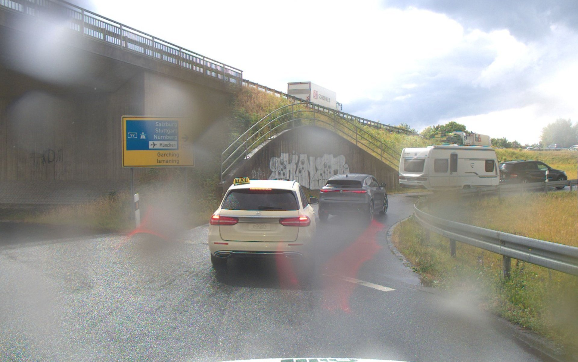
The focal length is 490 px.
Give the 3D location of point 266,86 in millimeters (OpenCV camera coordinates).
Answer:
(-2054, -6490, 36287)

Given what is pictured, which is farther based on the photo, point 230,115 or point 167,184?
point 230,115

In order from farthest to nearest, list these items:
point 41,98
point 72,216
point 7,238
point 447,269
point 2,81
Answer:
point 41,98, point 2,81, point 72,216, point 7,238, point 447,269

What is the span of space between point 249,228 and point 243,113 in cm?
1922

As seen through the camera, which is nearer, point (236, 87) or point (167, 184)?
point (167, 184)

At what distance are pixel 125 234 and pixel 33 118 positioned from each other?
15.1 m

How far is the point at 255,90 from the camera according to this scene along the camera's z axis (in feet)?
100

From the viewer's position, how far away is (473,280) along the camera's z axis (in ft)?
23.0

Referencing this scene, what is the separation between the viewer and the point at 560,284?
24.3ft

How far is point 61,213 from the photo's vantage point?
61.7 ft

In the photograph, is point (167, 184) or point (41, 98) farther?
point (41, 98)

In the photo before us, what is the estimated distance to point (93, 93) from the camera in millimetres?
23880

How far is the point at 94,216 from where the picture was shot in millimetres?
17496

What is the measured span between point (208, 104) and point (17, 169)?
34.9 ft

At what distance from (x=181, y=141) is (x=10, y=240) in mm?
7148

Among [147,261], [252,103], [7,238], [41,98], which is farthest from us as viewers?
[252,103]

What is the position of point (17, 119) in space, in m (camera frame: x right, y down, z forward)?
(-14.65, -2.97, 25.82)

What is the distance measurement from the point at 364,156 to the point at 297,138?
574 centimetres

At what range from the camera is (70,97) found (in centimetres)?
2451

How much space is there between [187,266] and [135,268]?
1.37 meters

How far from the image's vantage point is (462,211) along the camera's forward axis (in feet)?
55.7

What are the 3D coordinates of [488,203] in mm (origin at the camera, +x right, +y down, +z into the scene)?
(8766, 1074, 21869)

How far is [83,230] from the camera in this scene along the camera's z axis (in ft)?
50.1
